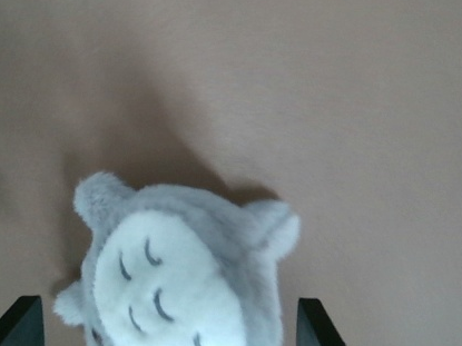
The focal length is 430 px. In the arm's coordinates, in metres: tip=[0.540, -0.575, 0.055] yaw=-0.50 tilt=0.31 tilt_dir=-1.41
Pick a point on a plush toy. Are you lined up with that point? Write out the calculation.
Plush toy: at (175, 302)
Going straight down, the gripper lands at: (170, 322)
Offset right in the image: about 0.003 m
Offset up in the image: about 0.012 m
Image right, in the arm's axes = (cos(yaw), sin(yaw)) = (cos(-0.50), sin(-0.50)) = (0.878, -0.479)
Image up, in the arm's axes = (-sin(yaw), cos(yaw)) = (0.479, 0.878)
Move = offset right * image right + offset up * image up = 0.003 * (0.878, -0.479) + 0.012 * (0.479, 0.878) = (0.008, 0.009) m
New position = tip + move = (0.540, -0.575) + (0.008, 0.009) = (0.548, -0.566) m
Distance to move = sqrt(0.008^2 + 0.009^2) = 0.012 m
Lined up (within 0.02 m)? 0.012 < 0.02, so yes
